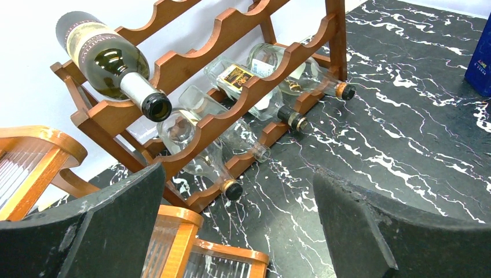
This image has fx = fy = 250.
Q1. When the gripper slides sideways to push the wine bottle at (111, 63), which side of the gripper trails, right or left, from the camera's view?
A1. Right

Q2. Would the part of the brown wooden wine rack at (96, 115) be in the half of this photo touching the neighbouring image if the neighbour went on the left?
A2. Yes

